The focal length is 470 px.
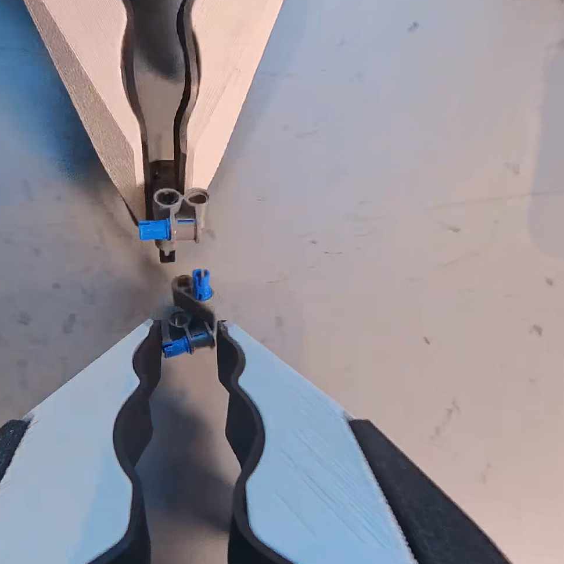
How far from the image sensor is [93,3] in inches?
4.52

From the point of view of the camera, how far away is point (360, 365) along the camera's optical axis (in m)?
0.166

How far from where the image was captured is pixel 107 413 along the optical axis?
0.087 meters

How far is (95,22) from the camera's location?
0.116 m

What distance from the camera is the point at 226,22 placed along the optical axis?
4.95 inches

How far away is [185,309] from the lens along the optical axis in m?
0.148

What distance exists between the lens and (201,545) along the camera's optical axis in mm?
130

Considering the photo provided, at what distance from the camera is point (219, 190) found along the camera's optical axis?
0.175m

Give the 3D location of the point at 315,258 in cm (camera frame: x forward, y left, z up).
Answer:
(17.6, -0.9, 0.6)

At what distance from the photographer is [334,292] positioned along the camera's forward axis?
0.173 metres
